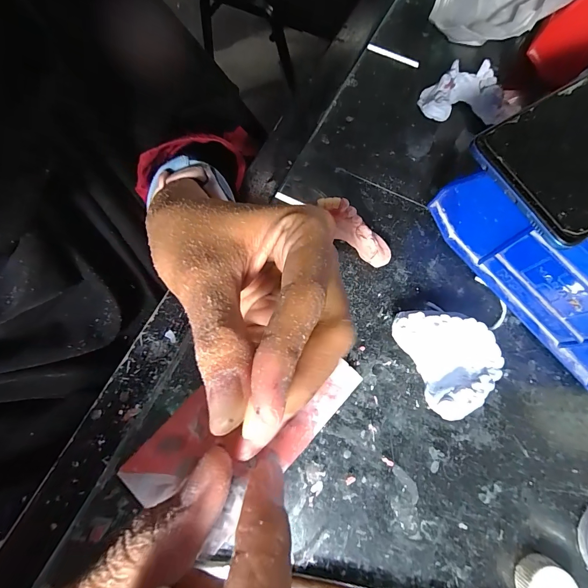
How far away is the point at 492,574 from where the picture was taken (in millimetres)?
200

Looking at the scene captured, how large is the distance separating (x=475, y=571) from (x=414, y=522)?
0.043m

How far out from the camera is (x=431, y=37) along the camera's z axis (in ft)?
0.993

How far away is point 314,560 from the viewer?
0.204m

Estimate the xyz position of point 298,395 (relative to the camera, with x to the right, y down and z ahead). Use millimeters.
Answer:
(2, 30, 103)

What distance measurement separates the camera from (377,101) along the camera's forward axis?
0.939 ft

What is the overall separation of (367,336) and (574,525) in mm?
170

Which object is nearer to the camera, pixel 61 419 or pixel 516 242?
pixel 516 242

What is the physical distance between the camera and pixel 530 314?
0.752 ft

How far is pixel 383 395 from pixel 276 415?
157 millimetres

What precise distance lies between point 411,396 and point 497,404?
0.195 ft

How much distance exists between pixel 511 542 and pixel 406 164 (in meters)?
0.271

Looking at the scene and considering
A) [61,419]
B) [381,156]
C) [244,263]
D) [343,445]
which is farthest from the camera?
[61,419]

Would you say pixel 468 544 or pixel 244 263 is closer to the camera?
pixel 244 263

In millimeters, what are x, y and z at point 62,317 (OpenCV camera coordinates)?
(-149, 14, 229)

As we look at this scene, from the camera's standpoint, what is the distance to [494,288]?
0.778 feet

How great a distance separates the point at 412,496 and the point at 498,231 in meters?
0.176

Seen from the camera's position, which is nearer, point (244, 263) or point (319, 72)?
point (244, 263)

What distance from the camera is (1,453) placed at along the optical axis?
255 millimetres

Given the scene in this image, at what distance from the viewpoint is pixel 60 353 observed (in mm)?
223

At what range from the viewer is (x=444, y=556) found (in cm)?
20.4

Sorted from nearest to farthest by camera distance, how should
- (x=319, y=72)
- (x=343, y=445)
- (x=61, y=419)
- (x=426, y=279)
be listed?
(x=343, y=445), (x=426, y=279), (x=61, y=419), (x=319, y=72)

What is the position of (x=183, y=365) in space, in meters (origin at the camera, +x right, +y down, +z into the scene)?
(-0.073, 0.047, 0.237)
